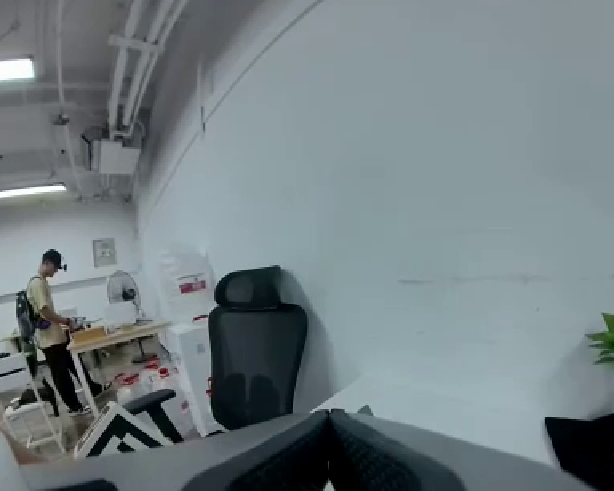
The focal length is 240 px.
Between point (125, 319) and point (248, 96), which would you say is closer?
point (248, 96)

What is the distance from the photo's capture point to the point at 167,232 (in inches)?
91.59

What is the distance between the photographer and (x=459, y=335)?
457mm

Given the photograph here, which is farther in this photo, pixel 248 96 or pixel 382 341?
pixel 248 96

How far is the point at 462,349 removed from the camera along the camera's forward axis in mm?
447

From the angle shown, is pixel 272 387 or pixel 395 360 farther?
pixel 272 387

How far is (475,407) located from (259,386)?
2.369 ft

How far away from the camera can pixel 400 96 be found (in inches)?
22.26

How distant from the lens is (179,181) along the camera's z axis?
192.6 cm

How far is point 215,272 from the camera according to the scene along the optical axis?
4.734 feet

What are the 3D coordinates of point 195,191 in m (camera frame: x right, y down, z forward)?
(-0.762, -0.388, 1.626)

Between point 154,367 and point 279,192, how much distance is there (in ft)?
5.380

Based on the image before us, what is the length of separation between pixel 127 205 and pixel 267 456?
550.6cm

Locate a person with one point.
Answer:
(45, 320)

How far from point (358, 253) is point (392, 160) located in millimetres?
264

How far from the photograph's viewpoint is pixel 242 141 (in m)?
1.142

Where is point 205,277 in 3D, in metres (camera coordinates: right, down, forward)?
(-0.638, 0.185, 1.459)

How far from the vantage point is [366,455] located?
0.200 feet
